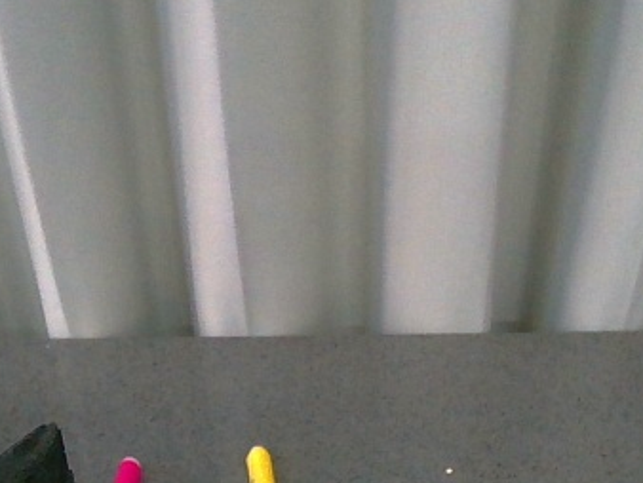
1. What's the range from the camera to the surface at x=482, y=314?
1: 47.5 inches 2: 25.7 inches
2
2. Determine whether the surface at x=467, y=348 is located at a distance greater than 10 inches from the camera.
1: Yes 2: No
1
3. Say the depth of the surface at x=484, y=316.
1: 25.7 inches 2: 49.9 inches
1
4. How far from the camera would you say the surface at x=233, y=464 is?
1: 31.7 inches 2: 50.1 inches 3: 20.0 inches
3
5. What's the camera depth reading for the surface at x=425, y=301?
1: 25.5 inches 2: 16.7 inches
1
6. What's the range from the camera to the surface at x=67, y=347?
1: 12.7 inches 2: 25.3 inches
2
7. Length of the straight line joining the surface at x=233, y=464 and the surface at x=484, y=316?
1: 2.3 inches 2: 4.9 inches 3: 10.3 inches 4: 1.1 inches
3
8. how far between the surface at x=467, y=348 and the surface at x=12, y=324
1: 16.4 inches 2: 31.6 inches 3: 116.4 inches 4: 60.6 inches
1
